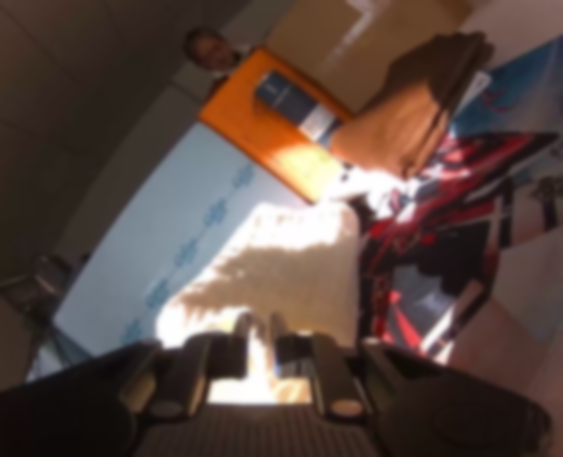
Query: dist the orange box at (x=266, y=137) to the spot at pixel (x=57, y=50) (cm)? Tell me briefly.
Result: 213.2 centimeters or so.
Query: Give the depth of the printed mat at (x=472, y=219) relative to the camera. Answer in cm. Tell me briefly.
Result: Its depth is about 17.0 centimeters.
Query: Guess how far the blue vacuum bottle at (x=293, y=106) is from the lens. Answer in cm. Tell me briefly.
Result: It's roughly 49.6 centimeters from the lens.
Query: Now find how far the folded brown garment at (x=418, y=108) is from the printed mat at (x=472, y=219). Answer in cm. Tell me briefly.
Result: ~14.4 centimeters
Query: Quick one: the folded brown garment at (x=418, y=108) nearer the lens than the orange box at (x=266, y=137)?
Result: Yes
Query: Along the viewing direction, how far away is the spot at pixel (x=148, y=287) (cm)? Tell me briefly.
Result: It's about 47.1 centimeters away.
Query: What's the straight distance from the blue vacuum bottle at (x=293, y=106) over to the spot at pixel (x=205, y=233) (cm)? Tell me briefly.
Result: I'd say 26.4 centimeters.
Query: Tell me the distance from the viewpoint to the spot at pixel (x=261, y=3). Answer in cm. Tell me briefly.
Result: Somewhere near 365.3 centimeters.
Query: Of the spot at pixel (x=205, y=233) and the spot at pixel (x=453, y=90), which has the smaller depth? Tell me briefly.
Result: Should be the spot at pixel (x=453, y=90).
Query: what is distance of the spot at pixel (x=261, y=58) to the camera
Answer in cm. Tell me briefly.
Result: Estimated at 54.1 centimeters.
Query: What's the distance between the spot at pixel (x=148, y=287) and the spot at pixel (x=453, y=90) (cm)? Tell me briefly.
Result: 50.7 centimeters
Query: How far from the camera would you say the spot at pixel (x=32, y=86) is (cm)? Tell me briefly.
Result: 147.7 centimeters.
